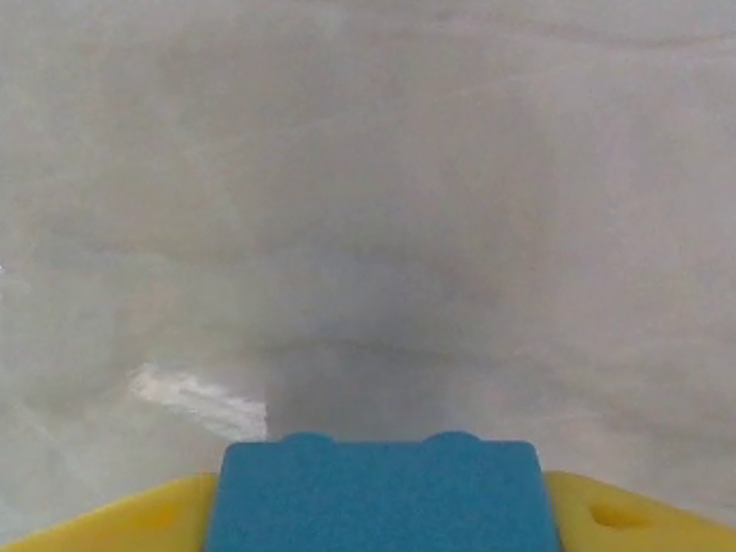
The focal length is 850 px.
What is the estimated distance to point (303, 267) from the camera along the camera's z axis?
0.349 feet

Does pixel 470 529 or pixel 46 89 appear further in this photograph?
pixel 46 89

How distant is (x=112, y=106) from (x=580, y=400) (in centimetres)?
7.3

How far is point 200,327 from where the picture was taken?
0.109m

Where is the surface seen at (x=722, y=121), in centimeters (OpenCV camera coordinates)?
(4.3, -1.9, 10.1)

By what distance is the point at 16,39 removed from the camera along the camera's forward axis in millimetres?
92

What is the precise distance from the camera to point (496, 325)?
0.368ft

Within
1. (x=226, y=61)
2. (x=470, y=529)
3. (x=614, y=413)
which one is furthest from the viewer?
(x=614, y=413)

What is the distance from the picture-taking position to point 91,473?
0.389 feet

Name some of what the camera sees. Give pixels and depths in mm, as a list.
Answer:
- worktop (389,5): 92 mm
- held blue brick (387,518): 75 mm

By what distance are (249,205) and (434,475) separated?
1.62 inches

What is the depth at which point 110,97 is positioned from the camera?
95mm

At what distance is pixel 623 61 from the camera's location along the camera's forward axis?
0.097m

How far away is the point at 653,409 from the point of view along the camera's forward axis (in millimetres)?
120

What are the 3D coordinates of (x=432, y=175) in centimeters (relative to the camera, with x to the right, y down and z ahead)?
(0.8, -1.2, 10.2)

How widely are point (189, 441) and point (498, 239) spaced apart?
5.0 centimetres

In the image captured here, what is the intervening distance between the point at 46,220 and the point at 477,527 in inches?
2.45
